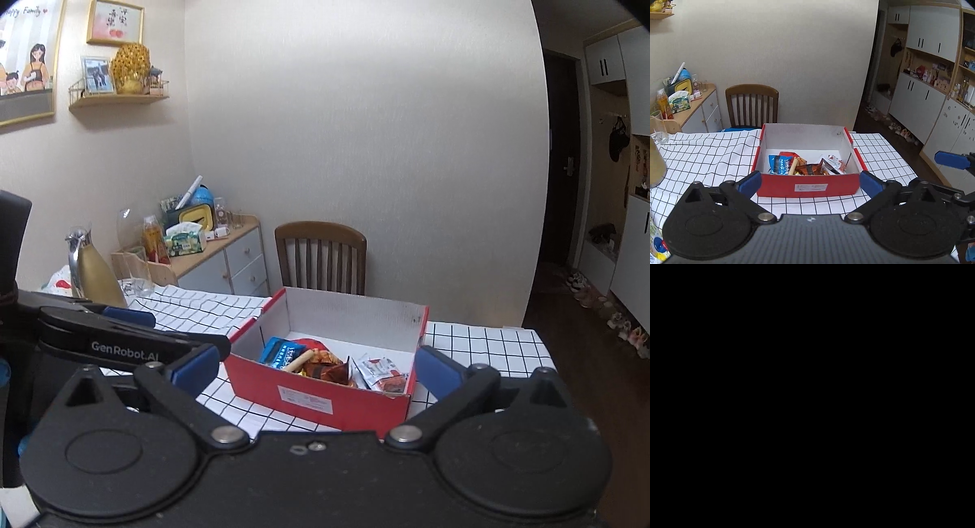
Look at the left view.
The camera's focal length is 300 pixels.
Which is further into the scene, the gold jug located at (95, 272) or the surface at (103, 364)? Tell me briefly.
The gold jug located at (95, 272) lies farther out.
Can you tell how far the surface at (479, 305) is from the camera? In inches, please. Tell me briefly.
Close to 49.3 inches.
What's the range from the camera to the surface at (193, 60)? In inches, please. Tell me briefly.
Depth: 44.2 inches.
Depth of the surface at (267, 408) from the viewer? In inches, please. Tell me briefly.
Close to 17.6 inches.
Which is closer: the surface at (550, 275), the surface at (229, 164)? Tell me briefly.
The surface at (229, 164) is nearer.
